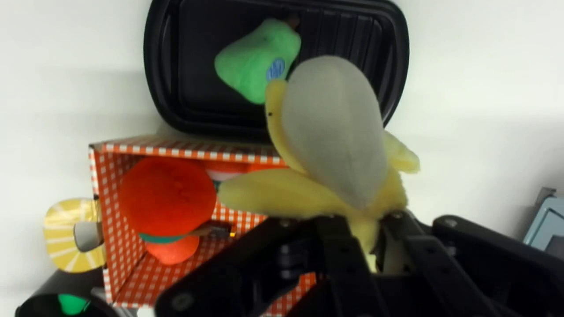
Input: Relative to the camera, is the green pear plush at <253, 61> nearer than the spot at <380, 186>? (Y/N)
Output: N
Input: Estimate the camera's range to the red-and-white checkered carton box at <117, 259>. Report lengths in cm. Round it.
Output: 33
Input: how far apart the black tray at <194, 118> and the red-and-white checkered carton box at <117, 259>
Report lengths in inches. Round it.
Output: 6
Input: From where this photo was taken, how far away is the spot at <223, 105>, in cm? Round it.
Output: 35
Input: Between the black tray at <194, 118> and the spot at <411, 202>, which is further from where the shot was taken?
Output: spot at <411, 202>
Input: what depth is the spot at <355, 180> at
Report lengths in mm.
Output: 130
